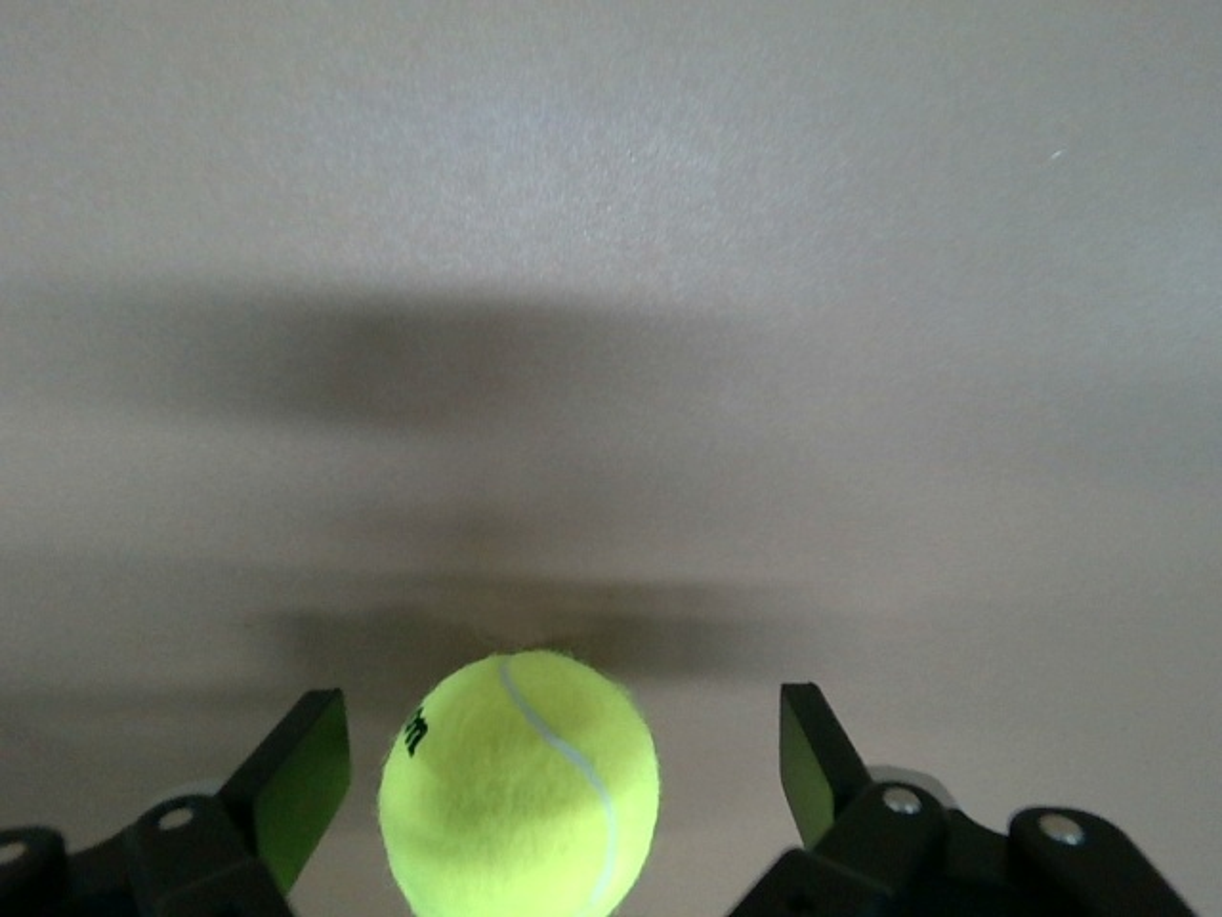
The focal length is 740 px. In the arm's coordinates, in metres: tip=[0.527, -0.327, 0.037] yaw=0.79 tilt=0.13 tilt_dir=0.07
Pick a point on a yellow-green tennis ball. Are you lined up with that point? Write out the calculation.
Yellow-green tennis ball: at (520, 774)
Going straight down, the gripper lands at: (566, 730)
Offset right in the image ≈ -0.010 m
Offset up in the image ≈ 0.000 m
Image right, in the arm's axes = (cos(yaw), sin(yaw)) = (cos(0.79), sin(0.79)) = (0.704, 0.710)
Image up, in the arm's axes = (-sin(yaw), cos(yaw)) = (-0.710, 0.704)
Move = offset right · image right + offset up · image up = -0.010 · (0.704, 0.710) + 0.000 · (-0.710, 0.704) = (-0.007, -0.007) m
Goal = tip + move = (0.527, -0.327) + (-0.007, -0.007) = (0.520, -0.334) m
Distance to move = √((-0.007)² + (-0.007)²) = 0.010 m
Lined up (within 0.02 m)? 0.010 < 0.02, so yes
